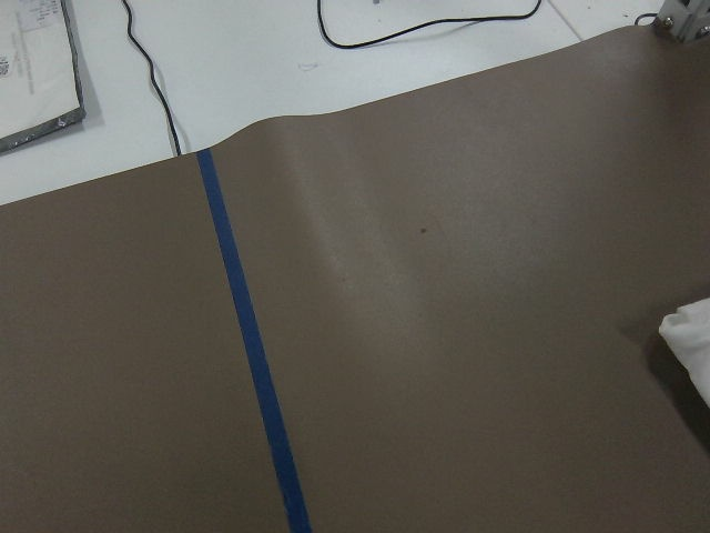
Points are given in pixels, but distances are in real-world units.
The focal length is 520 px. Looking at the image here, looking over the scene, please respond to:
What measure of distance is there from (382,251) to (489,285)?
68 millimetres

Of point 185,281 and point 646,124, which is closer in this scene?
point 185,281

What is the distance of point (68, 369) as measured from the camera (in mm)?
292

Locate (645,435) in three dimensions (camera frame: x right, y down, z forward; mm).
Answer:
(149, 85, 264)

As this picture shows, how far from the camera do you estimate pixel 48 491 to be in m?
0.261

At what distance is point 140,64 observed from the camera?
560 millimetres

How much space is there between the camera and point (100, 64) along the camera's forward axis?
0.563 metres

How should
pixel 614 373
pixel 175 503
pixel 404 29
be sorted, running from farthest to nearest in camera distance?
pixel 404 29, pixel 614 373, pixel 175 503

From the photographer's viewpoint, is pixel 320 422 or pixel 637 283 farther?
pixel 637 283

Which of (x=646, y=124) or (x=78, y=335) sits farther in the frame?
(x=646, y=124)

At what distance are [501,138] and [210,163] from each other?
204 mm

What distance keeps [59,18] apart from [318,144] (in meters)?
0.444

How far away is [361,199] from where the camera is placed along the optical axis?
34.0 cm

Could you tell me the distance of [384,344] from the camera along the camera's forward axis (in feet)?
0.958

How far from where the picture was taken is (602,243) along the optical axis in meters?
0.318

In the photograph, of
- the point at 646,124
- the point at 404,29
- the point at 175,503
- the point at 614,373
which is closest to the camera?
the point at 175,503

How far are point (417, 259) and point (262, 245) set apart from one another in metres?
0.098

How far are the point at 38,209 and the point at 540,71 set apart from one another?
1.217 feet

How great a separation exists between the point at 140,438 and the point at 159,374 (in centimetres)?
3.4

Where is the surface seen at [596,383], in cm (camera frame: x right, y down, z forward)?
(13.0, 6.1, 27.8)

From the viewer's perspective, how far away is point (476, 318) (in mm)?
298

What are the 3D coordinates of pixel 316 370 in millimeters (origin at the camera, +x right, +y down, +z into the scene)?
(-22, 56, 286)

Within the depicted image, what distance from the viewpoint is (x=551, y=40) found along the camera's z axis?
561mm
